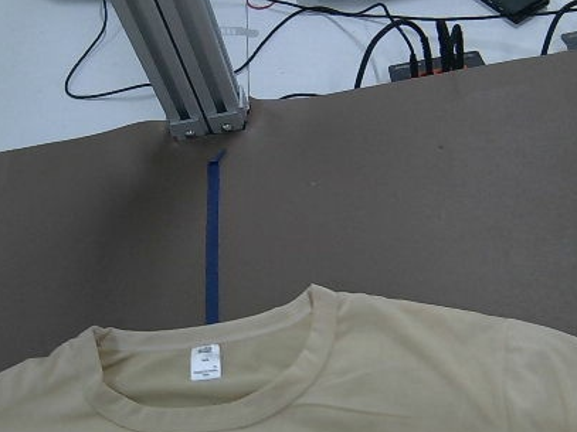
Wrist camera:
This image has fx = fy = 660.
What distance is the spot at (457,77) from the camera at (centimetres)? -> 55.6 centimetres
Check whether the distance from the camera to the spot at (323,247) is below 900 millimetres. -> yes
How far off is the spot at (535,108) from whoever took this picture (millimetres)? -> 522 millimetres
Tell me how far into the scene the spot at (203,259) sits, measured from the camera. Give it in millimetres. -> 500 millimetres
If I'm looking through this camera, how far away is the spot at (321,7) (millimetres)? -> 801 millimetres
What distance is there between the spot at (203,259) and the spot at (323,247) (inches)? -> 3.7 inches
